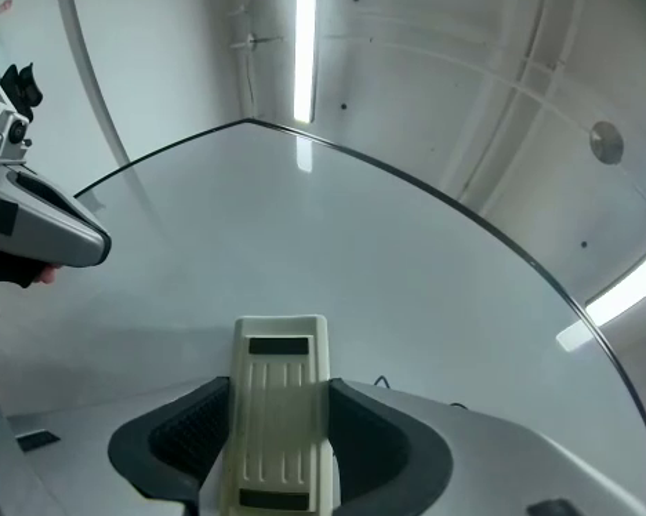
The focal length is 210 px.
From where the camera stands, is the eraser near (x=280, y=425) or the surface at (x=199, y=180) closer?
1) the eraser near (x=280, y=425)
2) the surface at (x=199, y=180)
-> 1
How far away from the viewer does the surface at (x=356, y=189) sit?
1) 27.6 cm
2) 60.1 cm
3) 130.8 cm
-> 1
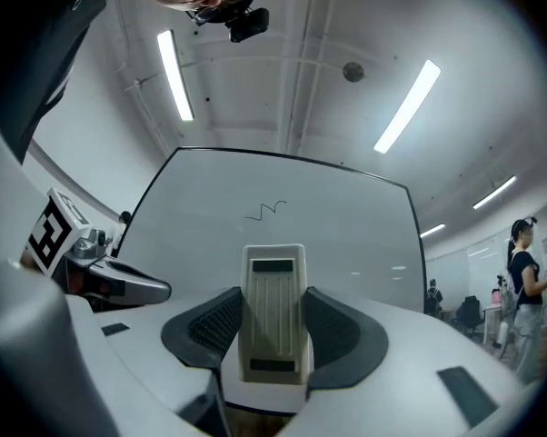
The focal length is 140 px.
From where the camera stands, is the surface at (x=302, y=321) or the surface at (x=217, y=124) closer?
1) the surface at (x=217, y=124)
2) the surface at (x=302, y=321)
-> 2
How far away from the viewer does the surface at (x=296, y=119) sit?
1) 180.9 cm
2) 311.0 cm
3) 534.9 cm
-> 1
